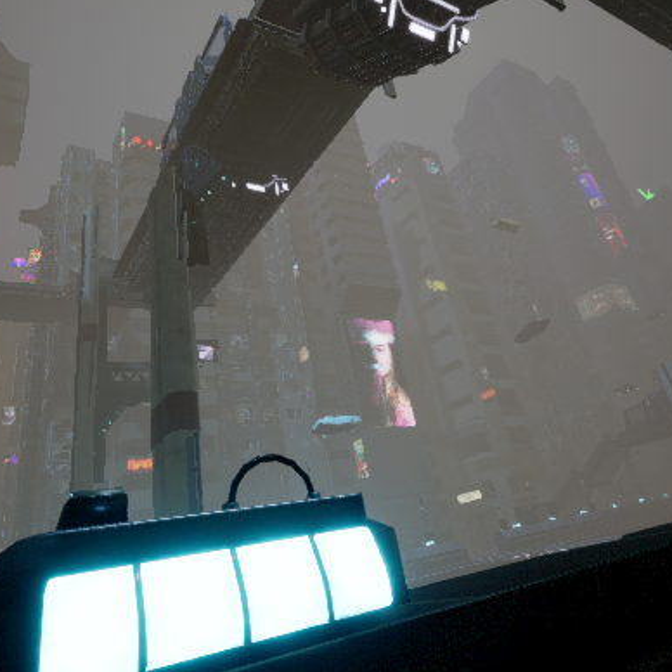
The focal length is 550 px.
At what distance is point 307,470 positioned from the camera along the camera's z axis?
63834mm

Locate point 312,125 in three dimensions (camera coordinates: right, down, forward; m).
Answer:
(-0.94, -8.27, 20.65)

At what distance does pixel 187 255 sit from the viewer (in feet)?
58.4

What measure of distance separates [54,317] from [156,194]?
3776cm

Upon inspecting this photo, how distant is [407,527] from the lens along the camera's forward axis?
65962 millimetres

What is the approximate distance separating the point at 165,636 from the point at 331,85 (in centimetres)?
1988

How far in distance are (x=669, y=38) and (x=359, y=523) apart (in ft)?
67.9

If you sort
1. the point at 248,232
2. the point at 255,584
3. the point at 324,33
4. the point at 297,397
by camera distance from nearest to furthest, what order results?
1. the point at 255,584
2. the point at 324,33
3. the point at 248,232
4. the point at 297,397

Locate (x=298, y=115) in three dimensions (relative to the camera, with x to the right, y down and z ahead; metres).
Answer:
(-1.44, -8.42, 20.00)

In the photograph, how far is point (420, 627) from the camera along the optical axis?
2.09m

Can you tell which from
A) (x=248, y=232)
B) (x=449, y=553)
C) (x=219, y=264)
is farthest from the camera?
(x=449, y=553)

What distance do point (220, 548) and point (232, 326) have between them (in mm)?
62567

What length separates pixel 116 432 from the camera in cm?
5421

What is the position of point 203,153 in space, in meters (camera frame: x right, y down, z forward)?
(-5.11, -7.07, 20.42)

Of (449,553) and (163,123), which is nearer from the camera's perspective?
(449,553)

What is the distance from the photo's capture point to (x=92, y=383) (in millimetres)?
30083

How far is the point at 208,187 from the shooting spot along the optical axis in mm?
20125

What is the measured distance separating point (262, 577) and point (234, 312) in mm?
67485

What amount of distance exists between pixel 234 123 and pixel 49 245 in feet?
151

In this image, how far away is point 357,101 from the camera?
781 inches

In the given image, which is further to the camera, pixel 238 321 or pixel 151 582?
pixel 238 321

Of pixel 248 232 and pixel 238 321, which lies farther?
pixel 238 321

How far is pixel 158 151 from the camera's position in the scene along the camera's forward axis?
2553 inches
